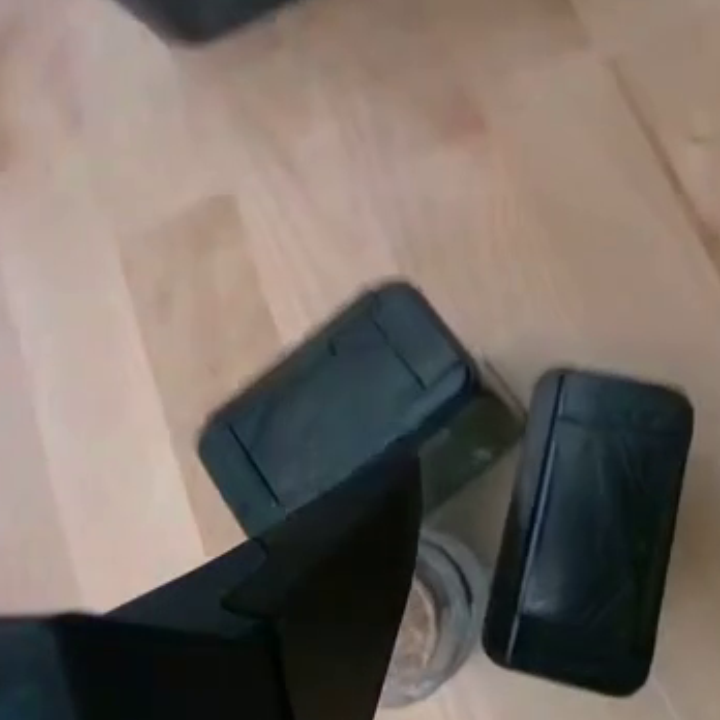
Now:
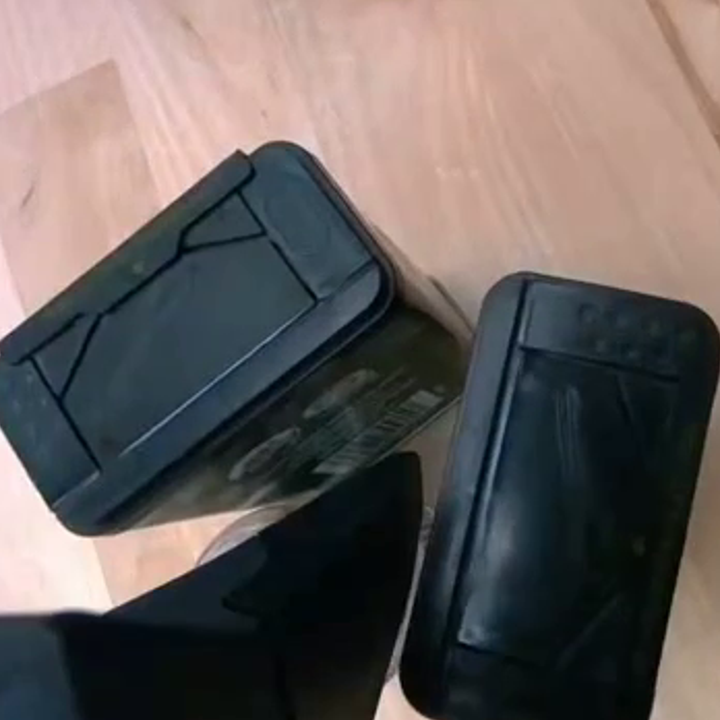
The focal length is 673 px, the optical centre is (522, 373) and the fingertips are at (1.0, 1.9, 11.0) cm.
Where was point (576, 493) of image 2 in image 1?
[599, 513]
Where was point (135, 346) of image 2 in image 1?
[300, 418]
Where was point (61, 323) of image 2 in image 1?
[251, 404]
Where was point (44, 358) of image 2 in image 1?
[238, 427]
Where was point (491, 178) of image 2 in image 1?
[528, 280]
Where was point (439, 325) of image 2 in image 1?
[499, 401]
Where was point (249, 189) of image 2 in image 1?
[377, 314]
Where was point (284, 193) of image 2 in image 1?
[400, 316]
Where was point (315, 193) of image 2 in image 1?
[420, 316]
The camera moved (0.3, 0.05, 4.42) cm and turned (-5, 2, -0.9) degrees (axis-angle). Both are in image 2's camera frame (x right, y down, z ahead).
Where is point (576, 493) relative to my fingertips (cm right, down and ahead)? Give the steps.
Same point in image 1: (599, 513)
Lens distortion: small
Corrected for the turn = (599, 513) rotated by (5, -2, 0.9) degrees = (573, 453)
Shift in y = 453 − 493 = -40 px
Pixels from centre = 453 − 373 = 80 px
Depth = (focal length × move down − pixels from centre × move ahead) / shift = (673 × 0.05 − 80 × 4.42) / (-40) = (33.65 − 353.6) / (-40) = -319.95 / (-40) = 8.0 cm
Right of the camera = (x − centre x) × depth / focal length = (576 − 522) × 8.0 / 673 = 0.6 cm
Down from the camera = (y − centre y) × depth / focal length = (493 − 373) × 8.0 / 673 = 1.4 cm
From the fingertips = (right, down, depth) − fingertips = (0.6, 1.4, 8.0) − (1.0, 1.9, 11.0) = (-0.4, -0.5, -3.0) cm
Between the fingers? maybe
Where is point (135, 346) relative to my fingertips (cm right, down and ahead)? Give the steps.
Same point in image 1: (300, 418)
Lens distortion: small
Corrected for the turn = (300, 418) rotated by (5, -2, 0.9) degrees = (274, 356)
Shift in x = 274 − 135 = 139 px
Pixels from centre = 274 − 522 = -248 px
Depth = (focal length × move right − pixels from centre × move ahead) / shift = (673 × 0.3 − (-248) × 4.42) / 139 = (201.9 − (-1096.16)) / 139 = 1298.06 / 139 = 9.3 cm
Right of the camera = (x − centre x) × depth / focal length = (135 − 522) × 9.3 / 673 = -5.3 cm
Down from the camera = (y − centre y) × depth / focal length = (346 − 373) × 9.3 / 673 = -0.4 cm
From the fingertips = (right, down, depth) − fingertips = (-5.3, -0.4, 9.3) − (1.0, 1.9, 11.0) = (-6.3, -2.3, -1.7) cm
Between the fingers? no
